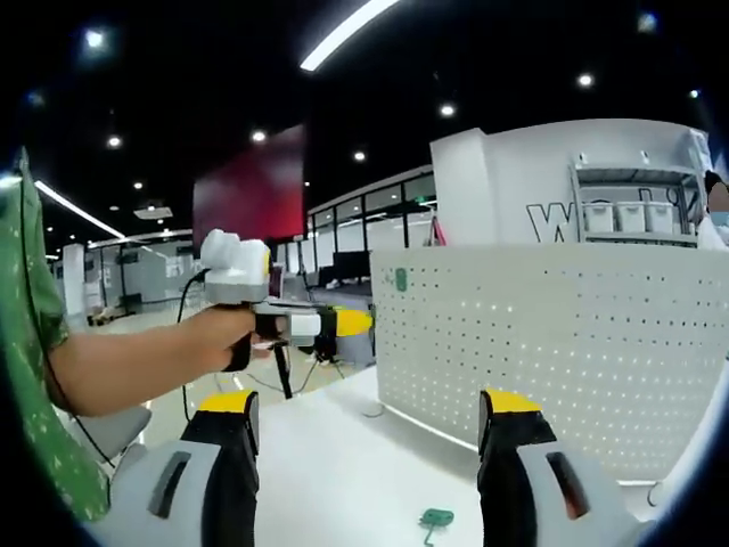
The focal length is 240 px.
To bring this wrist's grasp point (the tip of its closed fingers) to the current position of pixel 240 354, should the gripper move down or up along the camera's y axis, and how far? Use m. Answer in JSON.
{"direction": "down", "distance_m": 0.023}

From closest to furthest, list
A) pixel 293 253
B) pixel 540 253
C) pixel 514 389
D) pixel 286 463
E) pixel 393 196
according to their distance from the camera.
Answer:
pixel 540 253 < pixel 514 389 < pixel 286 463 < pixel 393 196 < pixel 293 253

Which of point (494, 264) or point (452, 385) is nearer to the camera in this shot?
point (494, 264)

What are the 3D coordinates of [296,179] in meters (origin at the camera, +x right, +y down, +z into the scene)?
(-0.195, -0.278, 0.590)

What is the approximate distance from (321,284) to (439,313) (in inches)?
105.61

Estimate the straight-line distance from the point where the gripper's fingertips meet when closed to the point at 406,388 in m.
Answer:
0.39

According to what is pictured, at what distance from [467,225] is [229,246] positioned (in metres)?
2.68

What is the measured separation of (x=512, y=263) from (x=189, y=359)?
0.40 metres

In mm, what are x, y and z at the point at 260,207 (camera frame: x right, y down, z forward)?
(-326, -223, 648)

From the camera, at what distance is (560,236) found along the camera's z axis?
1884 mm

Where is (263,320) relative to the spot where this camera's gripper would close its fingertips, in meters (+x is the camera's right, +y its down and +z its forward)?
(-0.111, -0.018, 0.085)

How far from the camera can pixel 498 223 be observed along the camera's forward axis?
2350 millimetres

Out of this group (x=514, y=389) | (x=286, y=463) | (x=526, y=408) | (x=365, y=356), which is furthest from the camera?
(x=365, y=356)

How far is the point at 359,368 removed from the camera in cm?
239.7

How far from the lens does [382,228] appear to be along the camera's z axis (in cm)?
457.1

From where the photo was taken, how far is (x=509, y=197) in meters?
2.27

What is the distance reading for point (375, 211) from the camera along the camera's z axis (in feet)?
15.28

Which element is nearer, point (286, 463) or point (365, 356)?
point (286, 463)

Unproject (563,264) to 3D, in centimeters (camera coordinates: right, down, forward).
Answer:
(24.1, -2.1, 22.6)

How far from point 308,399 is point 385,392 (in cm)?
21.5

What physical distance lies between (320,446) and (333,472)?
0.08 meters

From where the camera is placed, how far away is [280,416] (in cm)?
49.1

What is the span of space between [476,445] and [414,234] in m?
3.88

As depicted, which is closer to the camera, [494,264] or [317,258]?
[494,264]

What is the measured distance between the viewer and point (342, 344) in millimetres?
2624

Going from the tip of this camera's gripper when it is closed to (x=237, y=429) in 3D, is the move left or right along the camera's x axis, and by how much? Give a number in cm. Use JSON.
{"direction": "left", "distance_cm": 6.1}

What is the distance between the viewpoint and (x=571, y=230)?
1.78 metres
